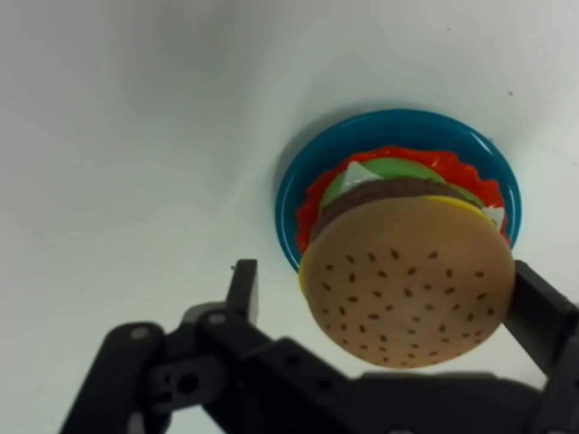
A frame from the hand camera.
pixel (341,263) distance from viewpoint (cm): 13.9
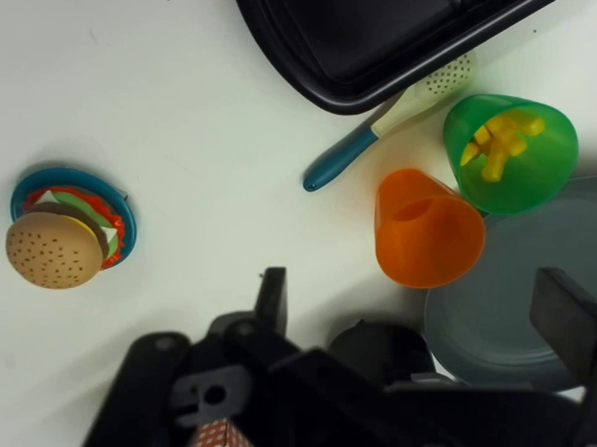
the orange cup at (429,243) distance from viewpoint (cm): 37.2
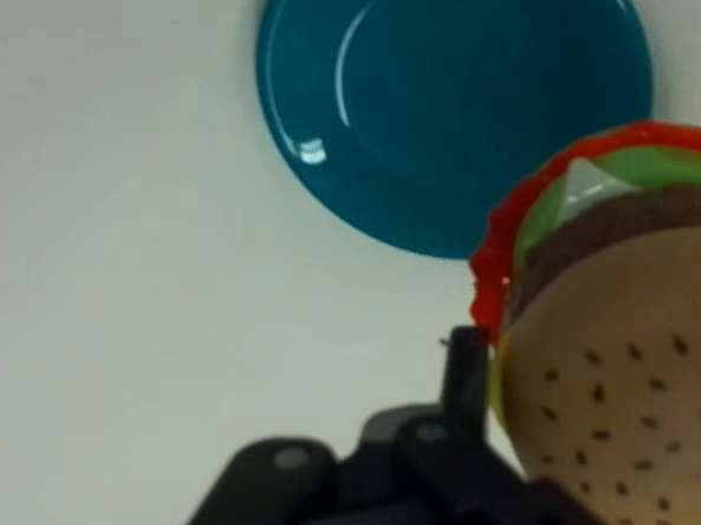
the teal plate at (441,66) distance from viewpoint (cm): 21.9
